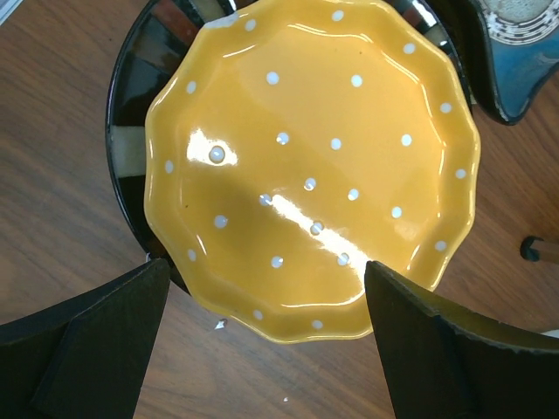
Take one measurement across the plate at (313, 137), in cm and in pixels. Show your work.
Real size ≈ 18.9 cm
Edges: (147, 171), (476, 171)
Apparent size = 476 - 147 = 329 px
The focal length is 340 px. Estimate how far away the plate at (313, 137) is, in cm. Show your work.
Depth = focal length × real size / apparent size = 340 × 18.9 / 329 = 19.5 cm
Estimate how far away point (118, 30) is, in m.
0.21
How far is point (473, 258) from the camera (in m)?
0.30
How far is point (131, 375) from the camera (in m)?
0.11
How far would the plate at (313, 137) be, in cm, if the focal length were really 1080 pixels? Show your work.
Depth = focal length × real size / apparent size = 1080 × 18.9 / 329 = 62.0 cm
